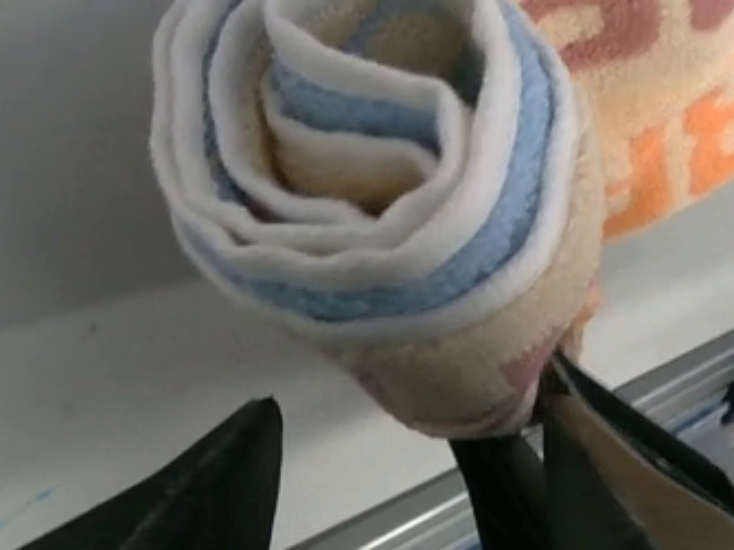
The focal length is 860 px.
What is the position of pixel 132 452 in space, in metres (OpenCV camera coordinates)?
(-0.051, 0.039, 0.196)

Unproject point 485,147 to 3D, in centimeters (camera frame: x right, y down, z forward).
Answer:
(1.4, -1.5, 10.2)

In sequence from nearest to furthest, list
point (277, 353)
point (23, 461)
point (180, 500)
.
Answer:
point (180, 500)
point (23, 461)
point (277, 353)

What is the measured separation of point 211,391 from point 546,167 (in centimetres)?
11.2

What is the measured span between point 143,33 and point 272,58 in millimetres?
24

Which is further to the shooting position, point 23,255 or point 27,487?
point 27,487

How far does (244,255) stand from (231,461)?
27 mm

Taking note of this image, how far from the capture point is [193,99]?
0.113 meters

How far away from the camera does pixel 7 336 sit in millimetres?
152

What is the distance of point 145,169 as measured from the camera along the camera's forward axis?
0.142m

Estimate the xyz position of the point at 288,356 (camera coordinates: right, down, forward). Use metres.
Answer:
(-0.018, 0.019, 0.203)

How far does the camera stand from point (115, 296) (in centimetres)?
15.8

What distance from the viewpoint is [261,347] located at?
0.194 metres

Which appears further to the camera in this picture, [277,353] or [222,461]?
[277,353]

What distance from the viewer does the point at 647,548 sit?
0.079 metres

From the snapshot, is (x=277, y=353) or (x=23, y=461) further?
(x=277, y=353)

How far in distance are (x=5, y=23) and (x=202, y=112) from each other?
27mm

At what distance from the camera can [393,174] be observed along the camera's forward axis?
10.8 centimetres

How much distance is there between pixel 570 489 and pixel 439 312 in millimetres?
29

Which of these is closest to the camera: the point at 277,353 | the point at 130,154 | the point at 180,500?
the point at 180,500

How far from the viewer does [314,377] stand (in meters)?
0.216

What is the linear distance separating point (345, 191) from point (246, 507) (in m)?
0.044

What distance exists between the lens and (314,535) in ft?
0.942
